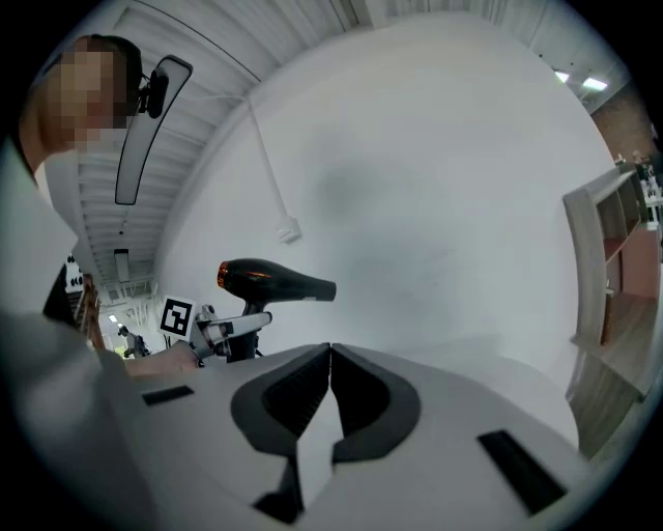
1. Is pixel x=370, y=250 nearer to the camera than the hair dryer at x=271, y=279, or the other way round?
the hair dryer at x=271, y=279
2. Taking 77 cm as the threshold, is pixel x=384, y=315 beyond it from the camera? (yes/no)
no
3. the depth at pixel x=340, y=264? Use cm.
58.4 cm
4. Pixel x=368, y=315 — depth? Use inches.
22.1 in
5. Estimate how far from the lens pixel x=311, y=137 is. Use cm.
57.7 cm
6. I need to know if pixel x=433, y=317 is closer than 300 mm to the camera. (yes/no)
no
